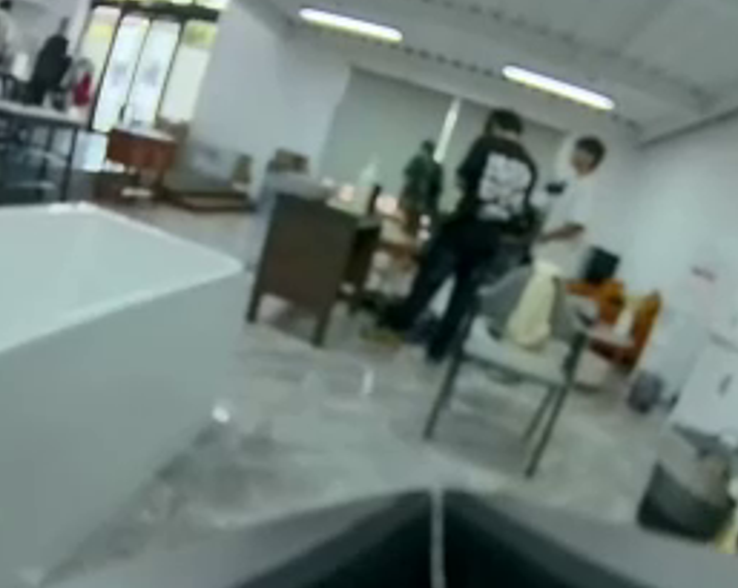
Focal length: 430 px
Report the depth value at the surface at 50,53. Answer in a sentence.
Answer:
The surface at 50,53 is at a depth of 3.12 m.
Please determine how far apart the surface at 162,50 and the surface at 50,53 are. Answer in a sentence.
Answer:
A string stretched from the surface at 162,50 to the surface at 50,53 would measure 3.19 m.
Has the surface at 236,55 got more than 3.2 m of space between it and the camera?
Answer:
Yes.
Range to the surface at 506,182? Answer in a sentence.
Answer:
The surface at 506,182 lies at roughly 2.17 m from the camera.
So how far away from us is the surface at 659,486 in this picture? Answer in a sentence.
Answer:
The picture puts the surface at 659,486 at a depth of 1.35 m.
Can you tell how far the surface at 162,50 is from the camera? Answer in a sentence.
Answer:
The z-distance from the camera to the surface at 162,50 is 5.85 m.
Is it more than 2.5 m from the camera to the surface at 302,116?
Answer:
Yes.
